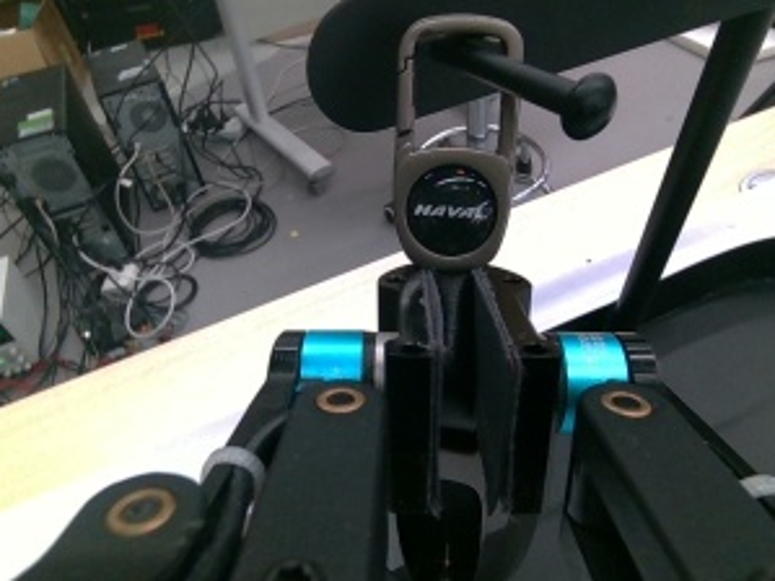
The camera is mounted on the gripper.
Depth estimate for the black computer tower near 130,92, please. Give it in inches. 52.3
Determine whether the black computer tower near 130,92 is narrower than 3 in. nope
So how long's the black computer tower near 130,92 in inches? 17.0
